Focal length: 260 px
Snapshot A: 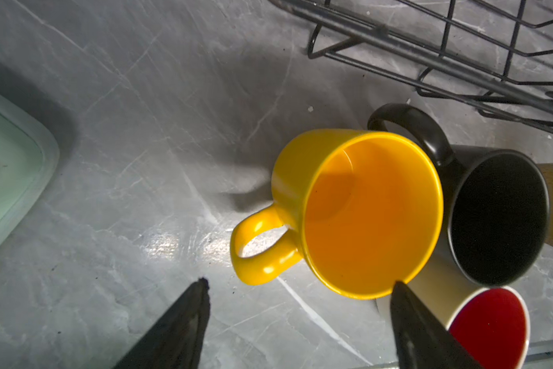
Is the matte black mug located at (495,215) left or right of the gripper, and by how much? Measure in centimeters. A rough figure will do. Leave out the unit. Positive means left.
-15
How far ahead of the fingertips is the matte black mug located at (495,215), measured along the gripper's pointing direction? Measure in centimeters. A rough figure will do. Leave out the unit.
9
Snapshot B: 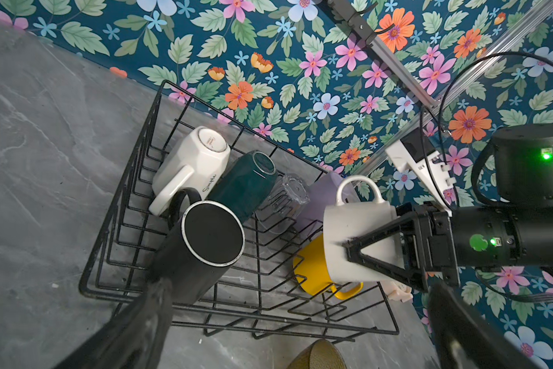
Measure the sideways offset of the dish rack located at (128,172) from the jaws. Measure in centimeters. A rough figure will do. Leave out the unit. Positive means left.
+18
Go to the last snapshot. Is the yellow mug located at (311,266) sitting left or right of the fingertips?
right
